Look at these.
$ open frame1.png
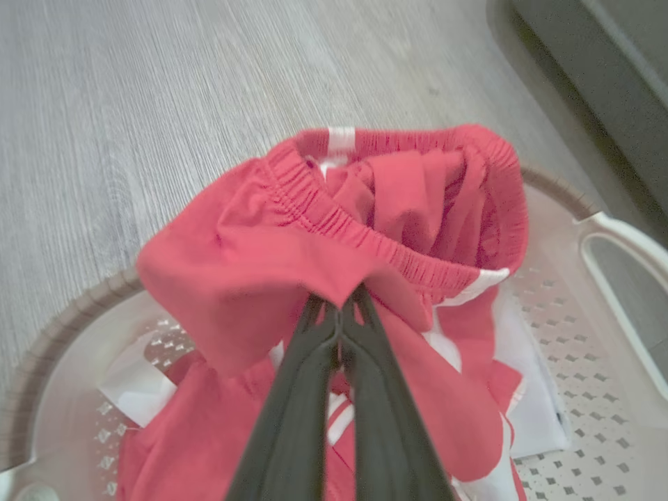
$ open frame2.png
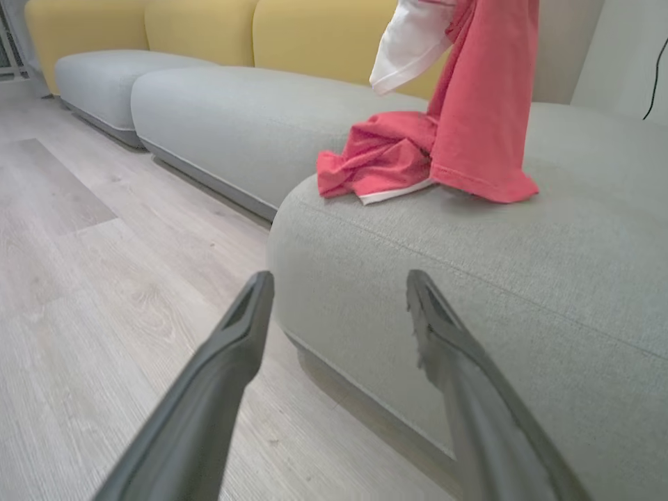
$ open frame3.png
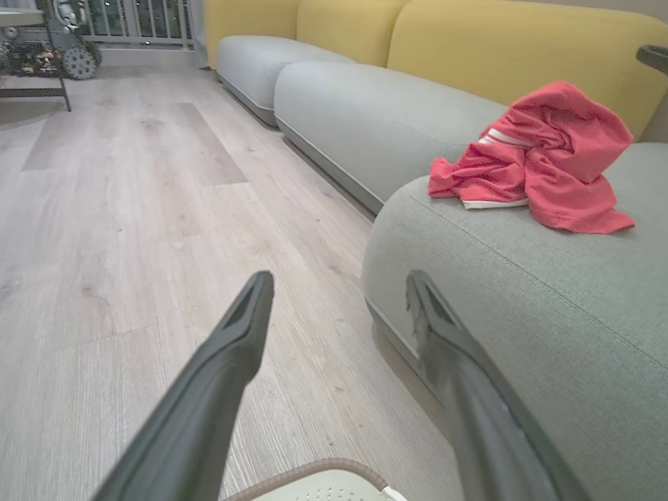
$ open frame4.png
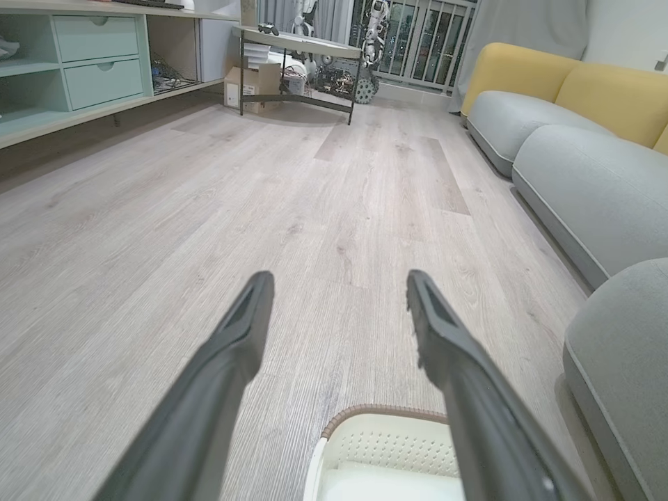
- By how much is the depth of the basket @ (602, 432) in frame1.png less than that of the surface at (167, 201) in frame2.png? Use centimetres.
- 98.8 cm.
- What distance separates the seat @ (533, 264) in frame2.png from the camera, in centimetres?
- 32.7 cm.
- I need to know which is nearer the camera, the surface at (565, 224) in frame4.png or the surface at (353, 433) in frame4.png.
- The surface at (353, 433) in frame4.png.
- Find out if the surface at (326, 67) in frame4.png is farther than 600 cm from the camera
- No.
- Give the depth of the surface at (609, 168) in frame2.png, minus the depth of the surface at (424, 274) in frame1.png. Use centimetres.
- 36.4 cm.
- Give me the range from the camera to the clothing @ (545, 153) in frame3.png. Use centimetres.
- 44.3 cm.
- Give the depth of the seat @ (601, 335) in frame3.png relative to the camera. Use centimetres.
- 33.2 cm.
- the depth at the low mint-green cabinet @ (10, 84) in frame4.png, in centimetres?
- 114.3 cm.
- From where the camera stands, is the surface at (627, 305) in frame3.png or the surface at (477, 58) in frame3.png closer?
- The surface at (627, 305) in frame3.png.
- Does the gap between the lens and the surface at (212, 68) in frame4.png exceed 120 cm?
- Yes.
